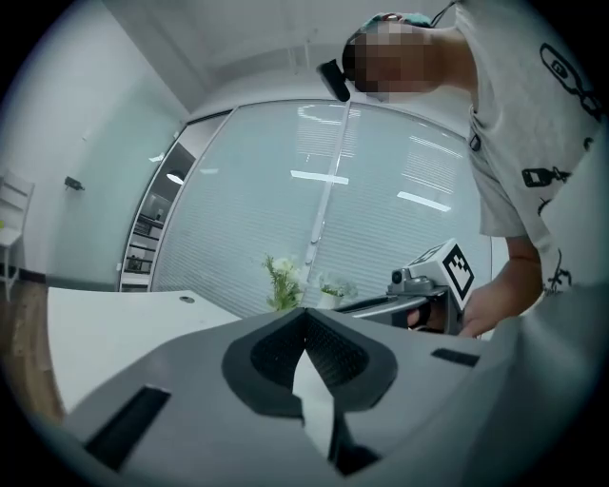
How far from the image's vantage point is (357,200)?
26.84 inches

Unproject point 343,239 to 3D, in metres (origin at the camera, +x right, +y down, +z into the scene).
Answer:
(0.178, -0.010, 0.648)

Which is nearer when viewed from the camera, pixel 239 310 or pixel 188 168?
pixel 239 310

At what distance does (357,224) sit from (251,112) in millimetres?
1385

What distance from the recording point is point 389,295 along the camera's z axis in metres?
0.181

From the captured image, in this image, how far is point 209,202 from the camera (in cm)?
82.2

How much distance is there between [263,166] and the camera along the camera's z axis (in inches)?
32.15

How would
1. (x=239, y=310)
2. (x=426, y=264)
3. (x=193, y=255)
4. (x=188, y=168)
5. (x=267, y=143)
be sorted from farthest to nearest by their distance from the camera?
(x=188, y=168), (x=267, y=143), (x=193, y=255), (x=239, y=310), (x=426, y=264)

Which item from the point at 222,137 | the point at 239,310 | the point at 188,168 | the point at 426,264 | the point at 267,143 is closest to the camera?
the point at 426,264

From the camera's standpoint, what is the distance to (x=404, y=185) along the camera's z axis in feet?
2.185

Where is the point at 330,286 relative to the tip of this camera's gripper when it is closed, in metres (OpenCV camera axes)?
(0.068, 0.079, 0.293)

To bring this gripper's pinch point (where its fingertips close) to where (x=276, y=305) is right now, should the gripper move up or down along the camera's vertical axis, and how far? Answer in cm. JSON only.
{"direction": "down", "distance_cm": 15.0}

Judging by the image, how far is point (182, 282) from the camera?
72.6cm

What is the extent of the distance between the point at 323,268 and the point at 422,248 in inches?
19.52

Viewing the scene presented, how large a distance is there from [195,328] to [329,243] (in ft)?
2.016

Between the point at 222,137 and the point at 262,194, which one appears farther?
the point at 222,137

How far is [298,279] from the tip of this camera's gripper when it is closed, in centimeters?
35.5

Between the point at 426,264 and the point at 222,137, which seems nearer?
the point at 426,264

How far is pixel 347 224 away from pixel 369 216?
0.391ft

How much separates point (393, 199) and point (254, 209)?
73.9 centimetres

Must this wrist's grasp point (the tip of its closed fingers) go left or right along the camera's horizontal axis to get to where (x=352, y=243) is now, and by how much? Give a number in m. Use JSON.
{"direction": "right", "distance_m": 0.213}

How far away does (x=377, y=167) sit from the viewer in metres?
0.710

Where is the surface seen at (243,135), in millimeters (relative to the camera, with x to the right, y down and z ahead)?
(-485, -841, 937)

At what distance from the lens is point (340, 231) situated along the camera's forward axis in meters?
0.658

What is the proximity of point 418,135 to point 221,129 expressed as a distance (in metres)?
1.646

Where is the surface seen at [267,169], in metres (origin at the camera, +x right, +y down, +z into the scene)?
(-0.221, -0.436, 0.805)

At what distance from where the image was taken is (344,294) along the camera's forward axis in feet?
1.303
